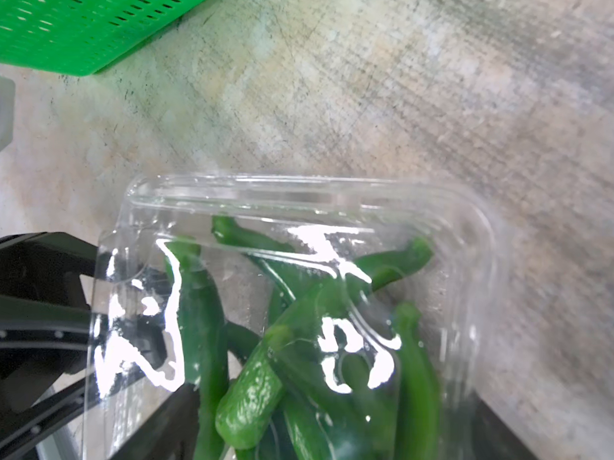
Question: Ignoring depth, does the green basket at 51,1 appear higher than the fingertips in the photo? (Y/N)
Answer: Y

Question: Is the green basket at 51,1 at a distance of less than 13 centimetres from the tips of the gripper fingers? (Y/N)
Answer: N

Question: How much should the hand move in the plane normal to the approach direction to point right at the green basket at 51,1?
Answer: left by 13.4 centimetres; up by 10.4 centimetres

